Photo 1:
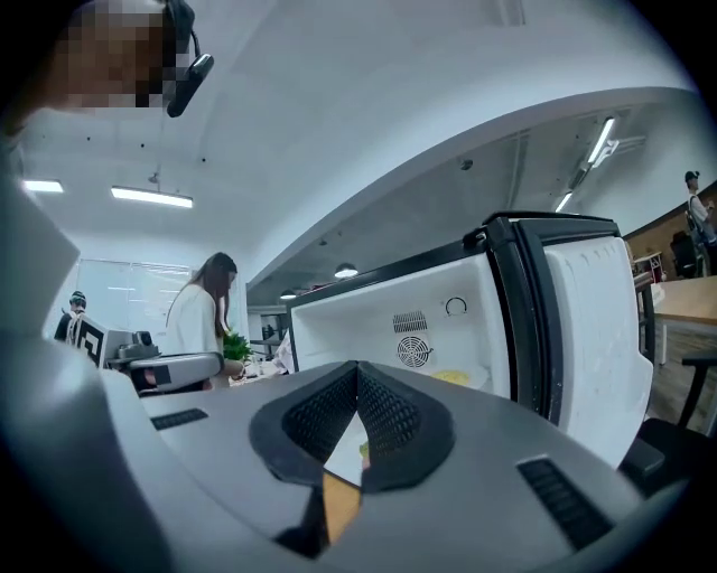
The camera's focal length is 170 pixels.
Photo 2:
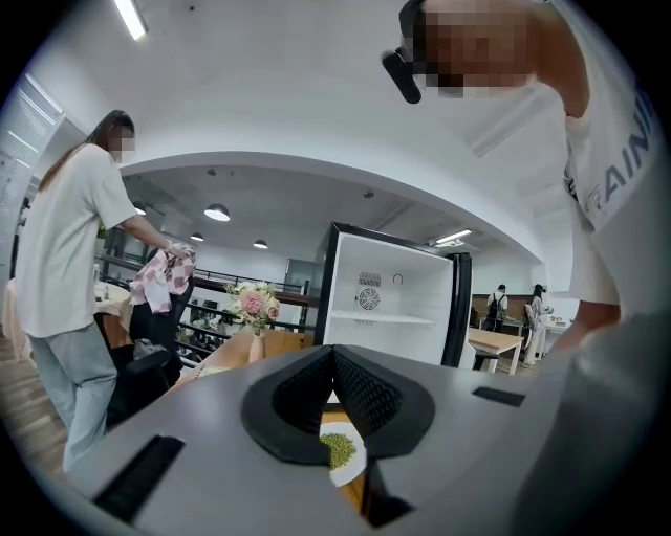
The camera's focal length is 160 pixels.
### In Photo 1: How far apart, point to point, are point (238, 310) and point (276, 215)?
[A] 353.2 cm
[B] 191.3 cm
B

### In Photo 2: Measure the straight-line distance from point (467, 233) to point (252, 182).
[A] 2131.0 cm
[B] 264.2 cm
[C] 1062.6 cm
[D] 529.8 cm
D

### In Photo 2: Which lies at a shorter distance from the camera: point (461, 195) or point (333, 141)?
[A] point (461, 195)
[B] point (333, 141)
B

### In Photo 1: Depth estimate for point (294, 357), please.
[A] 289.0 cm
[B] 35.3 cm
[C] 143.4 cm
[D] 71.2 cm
B

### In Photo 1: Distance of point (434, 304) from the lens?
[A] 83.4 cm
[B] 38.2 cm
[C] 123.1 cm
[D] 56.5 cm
B

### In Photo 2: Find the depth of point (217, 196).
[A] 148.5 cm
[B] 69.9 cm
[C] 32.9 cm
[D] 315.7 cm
D

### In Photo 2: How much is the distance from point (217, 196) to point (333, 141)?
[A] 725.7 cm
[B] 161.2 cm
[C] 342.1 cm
C

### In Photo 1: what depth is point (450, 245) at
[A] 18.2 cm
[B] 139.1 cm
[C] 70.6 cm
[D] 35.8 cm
A

